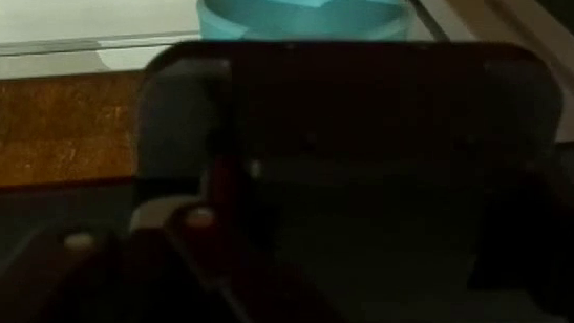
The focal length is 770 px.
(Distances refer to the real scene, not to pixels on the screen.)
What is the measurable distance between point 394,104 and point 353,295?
0.040 meters

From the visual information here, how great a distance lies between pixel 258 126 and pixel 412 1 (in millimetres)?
272

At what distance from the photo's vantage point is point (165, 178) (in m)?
0.182

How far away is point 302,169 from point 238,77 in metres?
0.030

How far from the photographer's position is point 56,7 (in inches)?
16.73

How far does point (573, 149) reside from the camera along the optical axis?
0.251 m

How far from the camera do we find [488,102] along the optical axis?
16.4 cm

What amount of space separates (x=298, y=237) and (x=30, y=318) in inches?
2.60

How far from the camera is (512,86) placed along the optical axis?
0.177 meters

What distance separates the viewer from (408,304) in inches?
6.56

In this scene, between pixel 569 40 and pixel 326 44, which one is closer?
pixel 326 44

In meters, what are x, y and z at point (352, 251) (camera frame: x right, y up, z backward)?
(0.013, -0.018, -0.158)

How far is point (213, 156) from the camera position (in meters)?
0.149

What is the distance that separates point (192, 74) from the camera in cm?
16.9

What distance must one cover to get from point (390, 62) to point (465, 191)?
0.115ft

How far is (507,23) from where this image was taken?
33.4 centimetres

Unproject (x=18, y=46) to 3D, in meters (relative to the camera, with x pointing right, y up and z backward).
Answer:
(-0.159, 0.068, -0.439)

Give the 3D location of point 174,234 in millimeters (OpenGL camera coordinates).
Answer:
(-18, -11, -121)

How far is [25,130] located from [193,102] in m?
0.365
